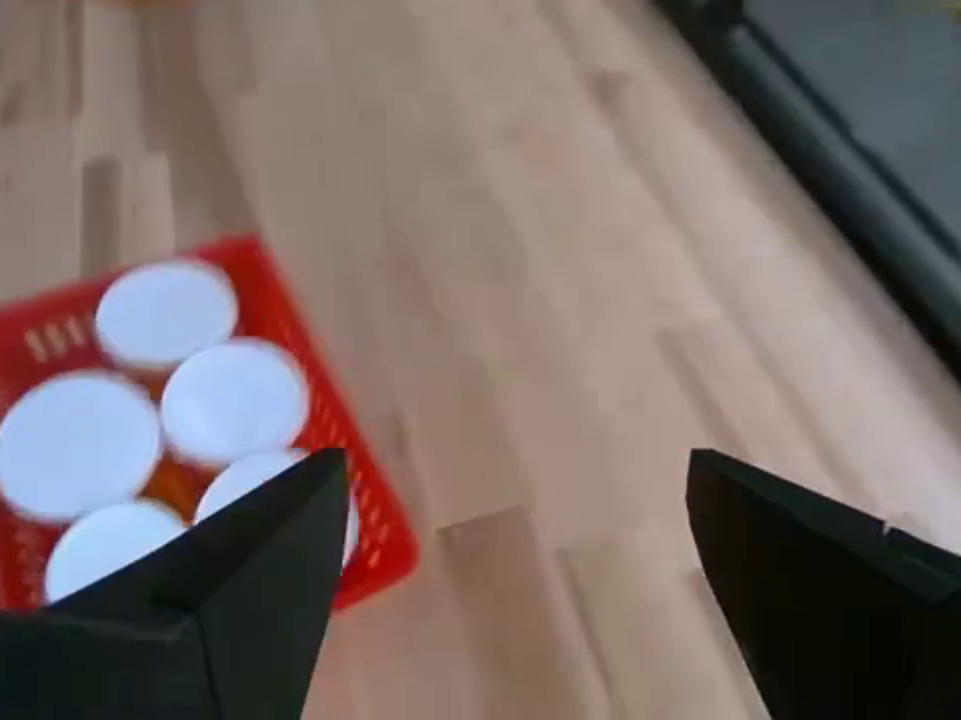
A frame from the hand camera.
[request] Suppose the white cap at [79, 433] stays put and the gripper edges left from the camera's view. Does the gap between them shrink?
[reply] yes
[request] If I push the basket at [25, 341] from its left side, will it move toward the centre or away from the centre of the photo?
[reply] toward the centre
